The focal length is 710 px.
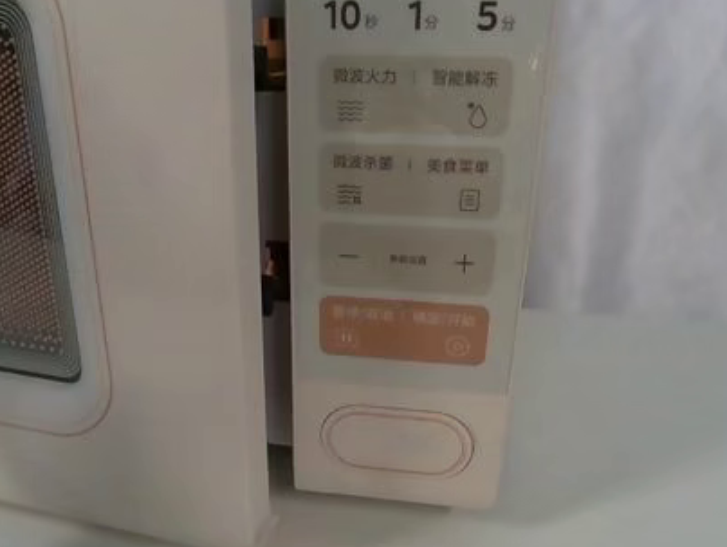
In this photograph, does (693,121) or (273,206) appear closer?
(273,206)

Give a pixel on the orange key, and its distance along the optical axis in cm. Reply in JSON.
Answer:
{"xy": [408, 333], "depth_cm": 24.8}

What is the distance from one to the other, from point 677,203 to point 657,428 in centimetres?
23.3

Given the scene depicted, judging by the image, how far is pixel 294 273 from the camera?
9.69 inches

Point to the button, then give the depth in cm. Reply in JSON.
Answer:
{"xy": [397, 441], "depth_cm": 26.5}

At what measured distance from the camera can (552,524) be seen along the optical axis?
288 mm

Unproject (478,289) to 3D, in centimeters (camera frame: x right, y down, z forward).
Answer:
(3.8, 0.6, 24.0)

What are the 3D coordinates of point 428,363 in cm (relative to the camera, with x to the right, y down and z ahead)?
(2.3, 3.2, 25.1)

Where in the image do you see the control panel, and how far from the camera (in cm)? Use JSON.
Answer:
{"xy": [408, 165], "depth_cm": 22.8}

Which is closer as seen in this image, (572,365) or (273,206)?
(273,206)

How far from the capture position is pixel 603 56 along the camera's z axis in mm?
509

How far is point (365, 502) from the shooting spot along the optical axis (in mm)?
294

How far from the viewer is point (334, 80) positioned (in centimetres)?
22.2

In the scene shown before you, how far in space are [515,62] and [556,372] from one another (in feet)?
0.786

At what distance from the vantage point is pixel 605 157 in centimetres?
53.1

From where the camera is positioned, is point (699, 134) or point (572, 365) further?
point (699, 134)

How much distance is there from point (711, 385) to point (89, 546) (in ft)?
1.098

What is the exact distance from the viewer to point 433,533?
280mm

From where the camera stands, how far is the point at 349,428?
265mm

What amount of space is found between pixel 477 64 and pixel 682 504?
0.210 metres
